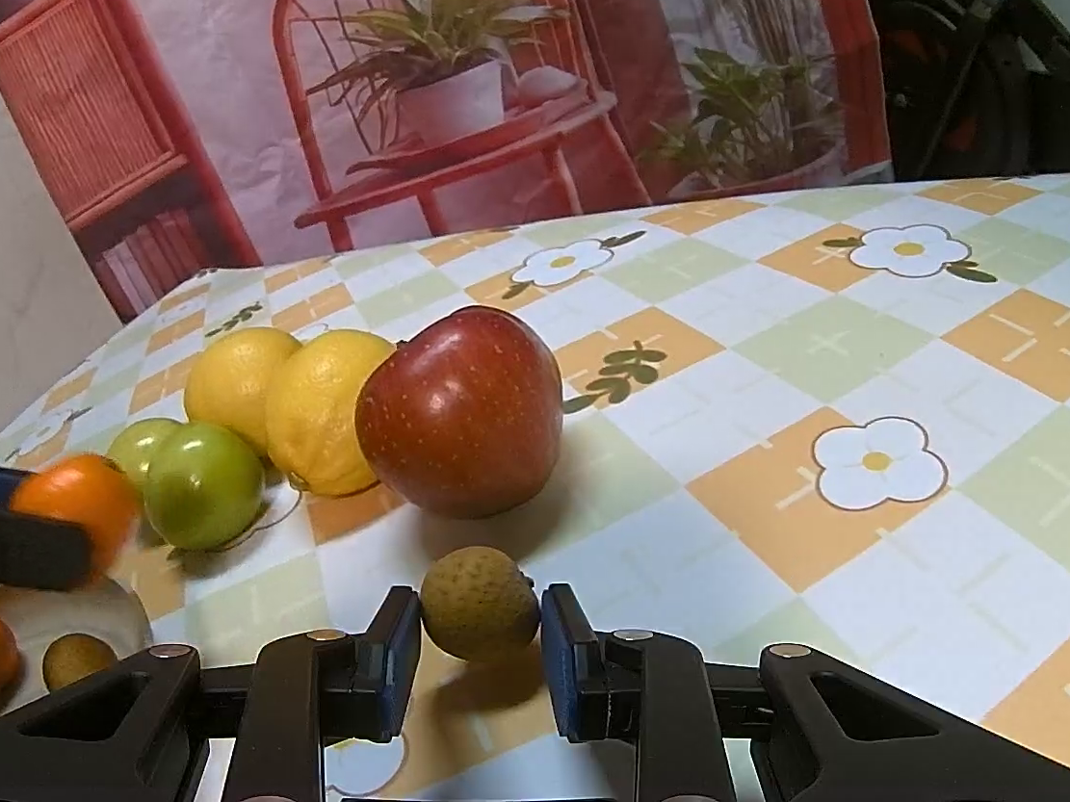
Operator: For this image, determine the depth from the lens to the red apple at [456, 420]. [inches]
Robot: About 7.5in from the camera.
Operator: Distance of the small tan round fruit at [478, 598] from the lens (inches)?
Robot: It's roughly 5.7in from the lens.
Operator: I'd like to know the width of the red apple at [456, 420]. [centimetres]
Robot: Roughly 6.1cm.
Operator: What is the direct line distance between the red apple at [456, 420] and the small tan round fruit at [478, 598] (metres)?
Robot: Estimated: 0.060m.
